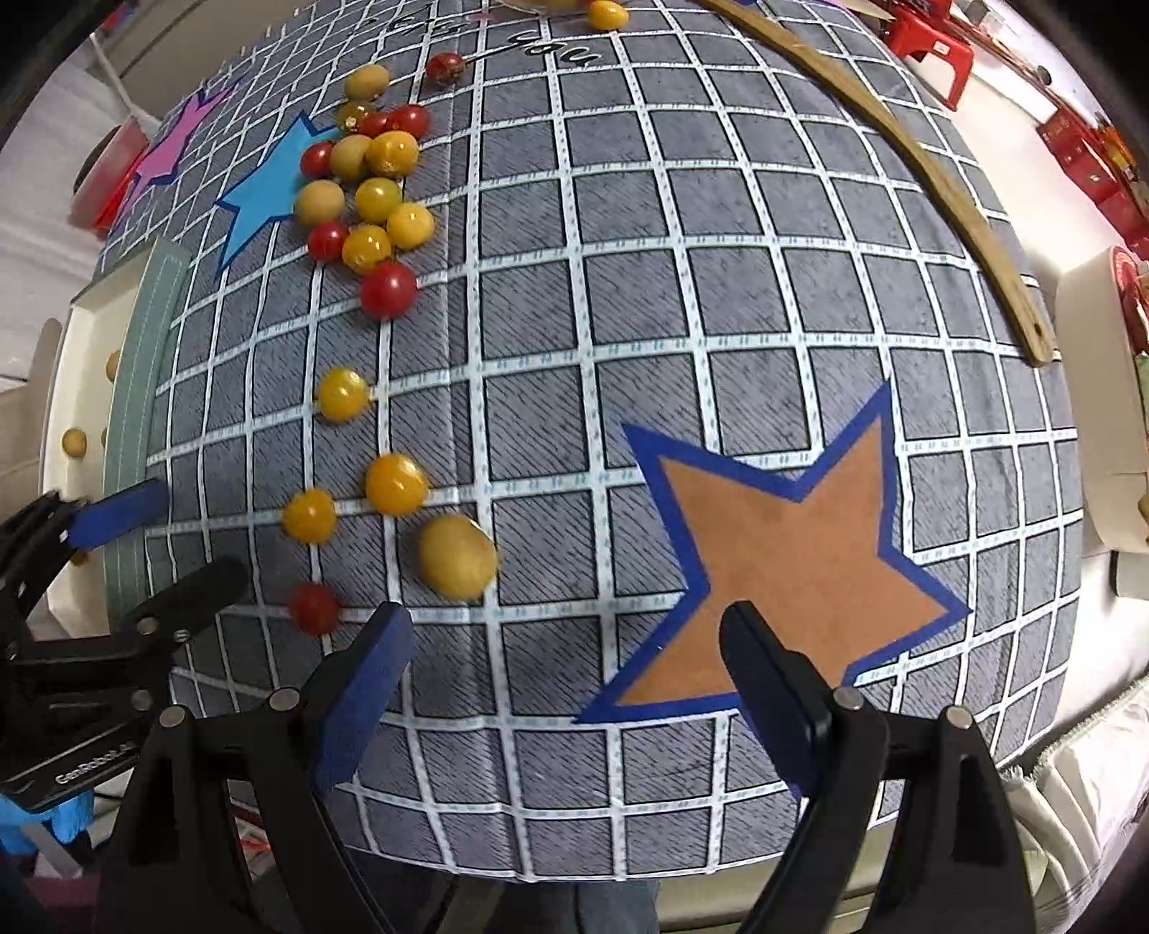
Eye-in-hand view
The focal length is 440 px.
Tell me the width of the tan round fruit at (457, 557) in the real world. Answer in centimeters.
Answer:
about 2.9 centimeters
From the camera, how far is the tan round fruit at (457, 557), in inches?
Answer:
about 5.6 inches
